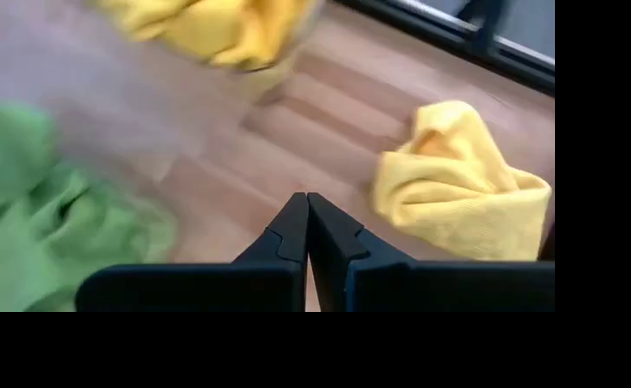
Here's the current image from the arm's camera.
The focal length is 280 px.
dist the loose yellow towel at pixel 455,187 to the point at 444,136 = 48mm
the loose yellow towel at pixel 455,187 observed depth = 254mm
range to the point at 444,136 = 260mm
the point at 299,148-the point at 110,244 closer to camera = the point at 110,244
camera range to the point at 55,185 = 234mm
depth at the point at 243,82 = 319mm
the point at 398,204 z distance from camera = 265mm
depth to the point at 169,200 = 300mm
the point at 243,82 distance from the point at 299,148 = 99mm
